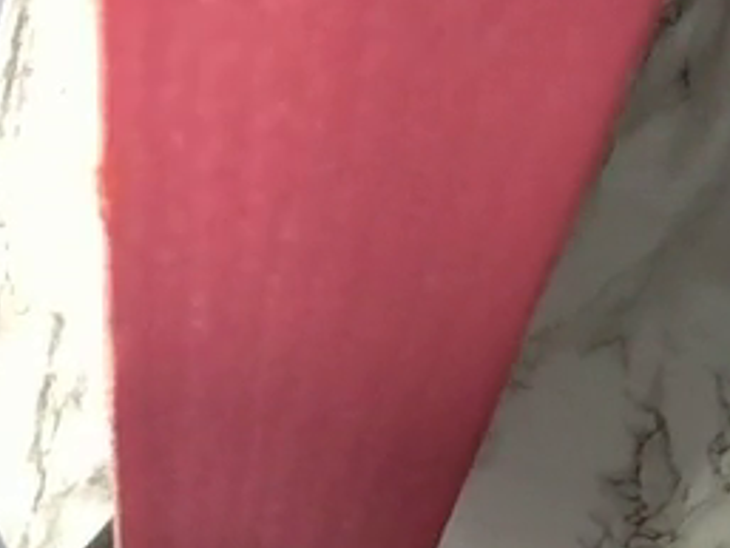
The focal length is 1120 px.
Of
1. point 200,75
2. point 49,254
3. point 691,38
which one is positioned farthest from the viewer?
point 49,254

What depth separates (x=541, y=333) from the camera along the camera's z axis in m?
0.389

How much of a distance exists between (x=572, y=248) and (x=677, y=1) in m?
0.083

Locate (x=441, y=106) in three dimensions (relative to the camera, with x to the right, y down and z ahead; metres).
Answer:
(0.003, -0.007, 0.046)

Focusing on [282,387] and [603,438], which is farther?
[603,438]

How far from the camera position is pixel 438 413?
0.205 ft

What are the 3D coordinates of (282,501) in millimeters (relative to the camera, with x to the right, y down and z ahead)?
(-5, 14, 68)

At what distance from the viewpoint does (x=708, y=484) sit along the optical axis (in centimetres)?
34.1

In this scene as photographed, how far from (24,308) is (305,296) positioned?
0.649 metres

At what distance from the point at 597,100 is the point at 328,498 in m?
0.032

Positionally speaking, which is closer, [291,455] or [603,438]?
[291,455]

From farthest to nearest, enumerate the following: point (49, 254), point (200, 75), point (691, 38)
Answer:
point (49, 254) > point (691, 38) > point (200, 75)

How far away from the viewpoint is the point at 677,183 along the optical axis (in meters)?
0.353

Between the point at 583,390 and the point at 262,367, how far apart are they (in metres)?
0.330

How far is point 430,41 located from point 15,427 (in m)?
0.679

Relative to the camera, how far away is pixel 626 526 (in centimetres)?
36.1

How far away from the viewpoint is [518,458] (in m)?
0.394

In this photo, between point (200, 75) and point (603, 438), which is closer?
point (200, 75)

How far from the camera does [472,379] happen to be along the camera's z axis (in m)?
0.060

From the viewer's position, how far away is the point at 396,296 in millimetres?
54

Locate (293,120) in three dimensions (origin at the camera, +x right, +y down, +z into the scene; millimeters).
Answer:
(-3, -6, 46)

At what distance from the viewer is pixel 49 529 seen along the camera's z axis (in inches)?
25.34
